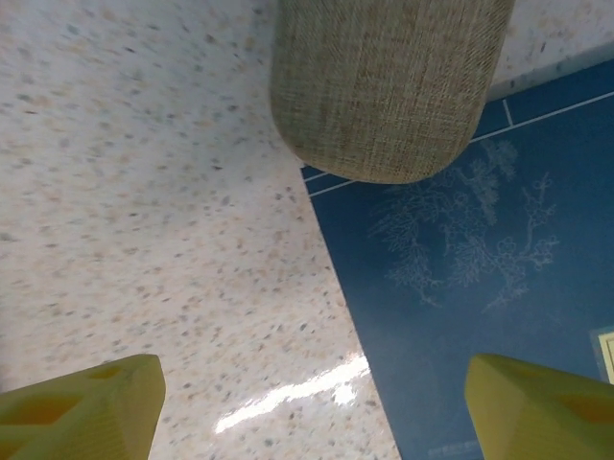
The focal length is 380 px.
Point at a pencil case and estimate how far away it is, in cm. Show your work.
Position in the image: (389, 86)
Opposite edges: (271, 92), (486, 92)
Span in pixels = 486 − 271 = 215 px
Real span ≈ 5.9 cm
Distance from the camera = focal length × real span ÷ span in pixels = 380 × 5.9 ÷ 215 = 10.4 cm
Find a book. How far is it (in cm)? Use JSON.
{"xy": [480, 287], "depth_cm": 13.2}
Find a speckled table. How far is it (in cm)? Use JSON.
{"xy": [144, 220], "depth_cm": 14.9}
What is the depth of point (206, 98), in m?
0.136
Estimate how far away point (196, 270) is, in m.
0.152
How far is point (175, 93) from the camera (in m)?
0.137
